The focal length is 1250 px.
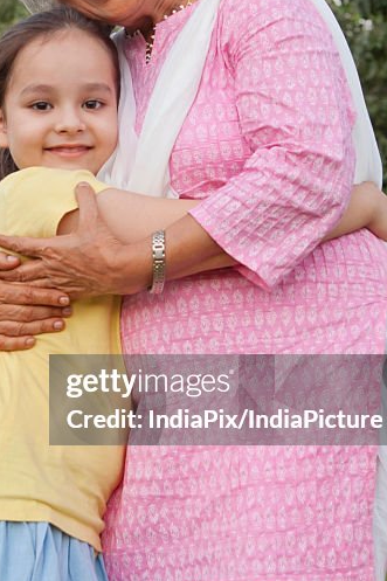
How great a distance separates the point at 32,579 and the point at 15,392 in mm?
315

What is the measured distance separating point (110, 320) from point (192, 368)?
175 millimetres

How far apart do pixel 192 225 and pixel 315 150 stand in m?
0.25

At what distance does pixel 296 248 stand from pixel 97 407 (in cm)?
46

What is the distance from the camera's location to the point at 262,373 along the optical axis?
7.68 ft

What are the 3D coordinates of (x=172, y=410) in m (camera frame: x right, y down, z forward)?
(-0.04, 0.22, 2.32)

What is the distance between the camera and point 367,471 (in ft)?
7.69

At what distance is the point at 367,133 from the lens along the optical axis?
2.46 meters

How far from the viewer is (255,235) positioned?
2147 mm

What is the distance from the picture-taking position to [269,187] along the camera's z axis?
212 cm

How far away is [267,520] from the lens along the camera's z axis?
2257mm

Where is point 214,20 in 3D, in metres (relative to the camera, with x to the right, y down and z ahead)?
(0.04, -0.51, 2.37)

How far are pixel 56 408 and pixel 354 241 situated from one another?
0.66 m

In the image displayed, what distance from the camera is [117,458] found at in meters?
2.30

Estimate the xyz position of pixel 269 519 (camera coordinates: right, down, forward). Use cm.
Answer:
(13, 40, 226)

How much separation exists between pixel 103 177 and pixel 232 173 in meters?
0.28

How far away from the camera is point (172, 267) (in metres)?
2.16

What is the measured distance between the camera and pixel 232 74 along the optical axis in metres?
2.34
